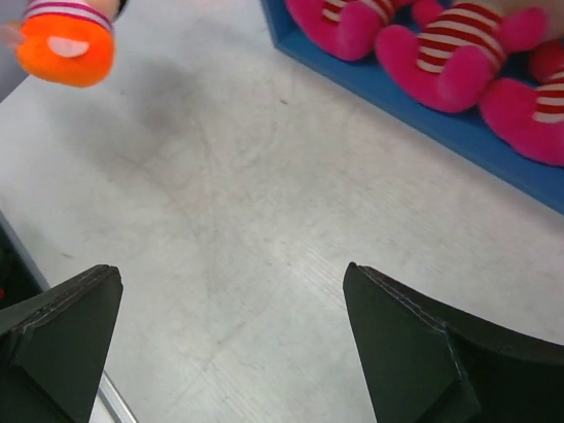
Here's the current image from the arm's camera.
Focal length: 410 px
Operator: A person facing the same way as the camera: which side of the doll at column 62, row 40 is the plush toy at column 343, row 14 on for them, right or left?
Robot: right
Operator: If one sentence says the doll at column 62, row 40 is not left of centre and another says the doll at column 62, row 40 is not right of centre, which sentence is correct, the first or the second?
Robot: the second
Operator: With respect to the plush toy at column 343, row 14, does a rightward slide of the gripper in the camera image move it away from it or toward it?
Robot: toward it
